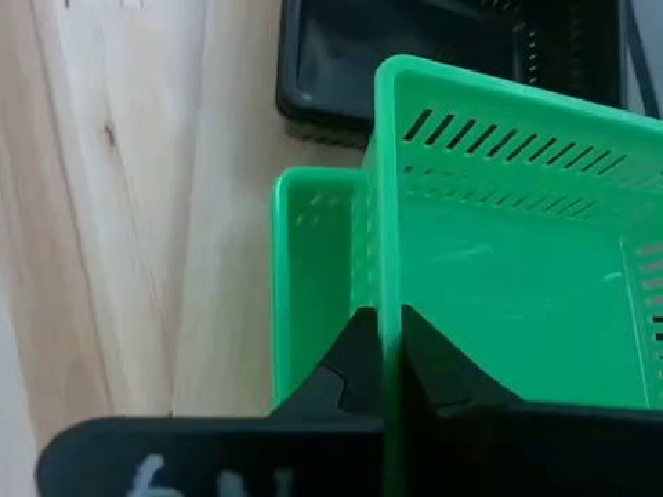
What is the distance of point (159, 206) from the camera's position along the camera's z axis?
0.781ft

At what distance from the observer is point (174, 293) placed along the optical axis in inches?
9.28

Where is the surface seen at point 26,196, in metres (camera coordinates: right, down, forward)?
(-0.151, -0.026, 0.218)

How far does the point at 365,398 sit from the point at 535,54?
258 mm

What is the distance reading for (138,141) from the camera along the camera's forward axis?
0.782ft

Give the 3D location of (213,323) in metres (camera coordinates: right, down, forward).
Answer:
(-0.053, 0.034, 0.199)

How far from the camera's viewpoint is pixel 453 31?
255mm

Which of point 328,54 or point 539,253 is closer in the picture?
point 539,253

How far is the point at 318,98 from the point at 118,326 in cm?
15.4

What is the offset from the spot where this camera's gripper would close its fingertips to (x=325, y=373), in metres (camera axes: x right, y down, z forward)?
(-0.011, 0.001, -0.039)

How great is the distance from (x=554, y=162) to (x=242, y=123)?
135 mm

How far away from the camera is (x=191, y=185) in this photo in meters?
0.24

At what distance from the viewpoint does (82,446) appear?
0.115ft

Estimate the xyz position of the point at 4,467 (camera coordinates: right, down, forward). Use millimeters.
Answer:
(-152, 102, 203)

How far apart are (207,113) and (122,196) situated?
0.224 feet

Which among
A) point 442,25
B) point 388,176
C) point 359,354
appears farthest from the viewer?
point 442,25

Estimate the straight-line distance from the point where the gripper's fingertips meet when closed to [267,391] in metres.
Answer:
0.11

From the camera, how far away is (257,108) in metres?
0.21

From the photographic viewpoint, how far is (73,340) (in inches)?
8.59

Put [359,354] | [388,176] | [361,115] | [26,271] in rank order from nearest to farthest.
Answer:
[359,354], [388,176], [361,115], [26,271]

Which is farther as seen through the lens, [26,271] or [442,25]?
[442,25]

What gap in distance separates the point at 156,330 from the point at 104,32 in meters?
0.16

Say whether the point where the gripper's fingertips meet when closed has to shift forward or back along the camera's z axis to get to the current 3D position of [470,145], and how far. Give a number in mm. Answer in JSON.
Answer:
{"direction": "forward", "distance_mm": 35}

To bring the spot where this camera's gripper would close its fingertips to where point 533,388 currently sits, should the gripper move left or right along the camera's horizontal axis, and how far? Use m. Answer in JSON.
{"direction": "right", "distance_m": 0.069}

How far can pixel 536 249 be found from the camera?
0.607ft

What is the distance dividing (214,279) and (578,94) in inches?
7.95

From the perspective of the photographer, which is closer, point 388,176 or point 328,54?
point 388,176
